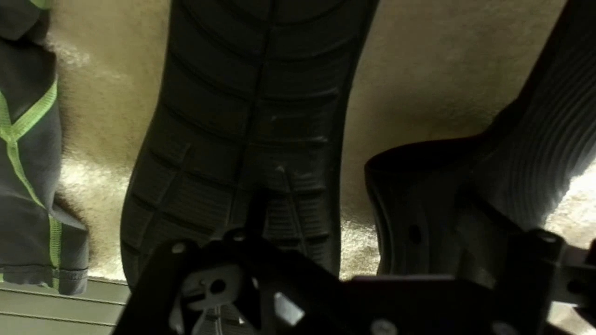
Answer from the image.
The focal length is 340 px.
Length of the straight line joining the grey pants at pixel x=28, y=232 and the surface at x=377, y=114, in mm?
253mm.
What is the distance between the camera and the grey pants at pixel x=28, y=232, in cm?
24.0cm.
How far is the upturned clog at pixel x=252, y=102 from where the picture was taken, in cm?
14.3cm.
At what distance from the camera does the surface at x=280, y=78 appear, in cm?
14.0cm.
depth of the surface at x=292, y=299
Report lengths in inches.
3.3in.
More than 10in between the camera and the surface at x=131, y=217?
No.
